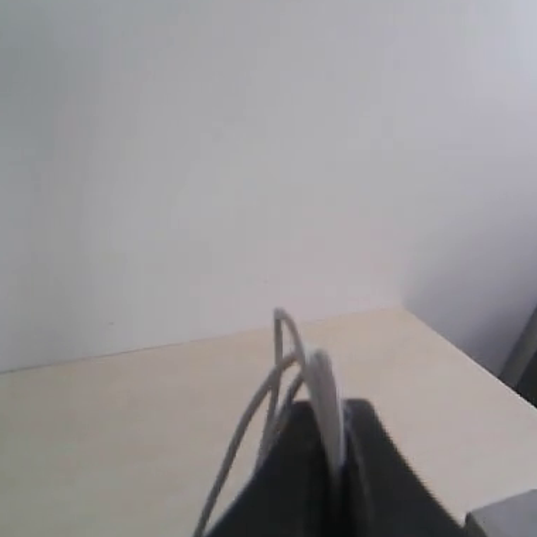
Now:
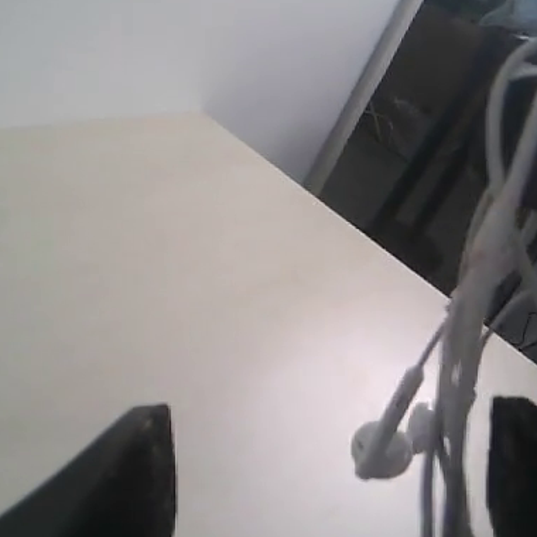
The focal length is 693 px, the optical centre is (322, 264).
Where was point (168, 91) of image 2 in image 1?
[371, 291]
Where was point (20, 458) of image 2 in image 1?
out of view
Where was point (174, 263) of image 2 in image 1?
hidden
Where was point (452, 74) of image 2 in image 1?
out of view
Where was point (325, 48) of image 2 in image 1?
[522, 239]
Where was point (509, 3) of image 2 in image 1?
out of view
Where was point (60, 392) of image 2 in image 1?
out of view
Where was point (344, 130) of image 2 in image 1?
out of view
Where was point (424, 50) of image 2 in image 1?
out of view
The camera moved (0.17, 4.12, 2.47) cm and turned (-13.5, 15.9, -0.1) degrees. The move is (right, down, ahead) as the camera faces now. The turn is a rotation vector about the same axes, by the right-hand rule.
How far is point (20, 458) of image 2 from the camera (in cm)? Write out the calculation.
Match in image 1: out of view, so can't triangulate
Depth ≈ 49.1 cm
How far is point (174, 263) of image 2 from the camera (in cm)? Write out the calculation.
Match in image 1: hidden, so can't triangulate
Depth ≈ 75.4 cm
